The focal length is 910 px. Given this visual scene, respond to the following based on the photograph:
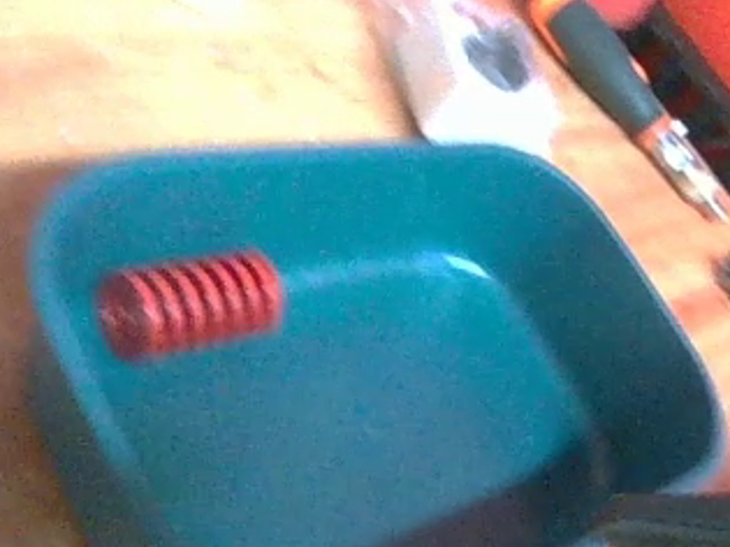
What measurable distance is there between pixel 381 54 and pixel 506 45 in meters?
0.077

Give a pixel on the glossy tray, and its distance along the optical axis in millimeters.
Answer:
(460,399), 370 millimeters

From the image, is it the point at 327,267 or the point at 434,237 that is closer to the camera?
the point at 327,267

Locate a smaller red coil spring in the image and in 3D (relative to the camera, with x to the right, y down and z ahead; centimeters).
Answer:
[188, 302], at (-5.5, 1.0, 30.1)

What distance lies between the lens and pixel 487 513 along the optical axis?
1.117 feet

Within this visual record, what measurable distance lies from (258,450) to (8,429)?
75mm

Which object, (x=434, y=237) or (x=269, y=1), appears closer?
(x=434, y=237)

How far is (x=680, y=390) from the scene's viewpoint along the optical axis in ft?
1.188

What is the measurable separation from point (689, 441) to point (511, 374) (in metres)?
0.085

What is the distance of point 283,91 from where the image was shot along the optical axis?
0.441 m

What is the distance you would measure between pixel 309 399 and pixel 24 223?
0.366 feet

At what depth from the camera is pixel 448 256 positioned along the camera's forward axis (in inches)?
16.28

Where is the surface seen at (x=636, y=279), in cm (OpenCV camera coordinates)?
(11.6, 0.2, 37.6)

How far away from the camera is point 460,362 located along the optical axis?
383 mm

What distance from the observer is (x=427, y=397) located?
1.187ft

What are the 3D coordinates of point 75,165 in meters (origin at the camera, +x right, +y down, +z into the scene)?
(-0.103, -0.038, 0.354)

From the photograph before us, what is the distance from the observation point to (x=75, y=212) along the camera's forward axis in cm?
26.2

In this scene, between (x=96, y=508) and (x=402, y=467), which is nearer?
(x=96, y=508)

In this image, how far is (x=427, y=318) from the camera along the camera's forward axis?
0.389m
